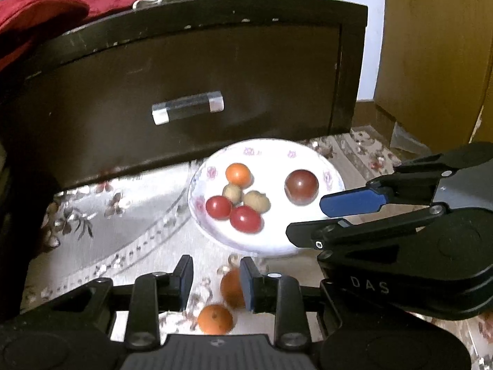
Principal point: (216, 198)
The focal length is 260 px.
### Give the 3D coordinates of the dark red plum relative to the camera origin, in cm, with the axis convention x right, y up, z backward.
(9.4, 1.9, -27.1)

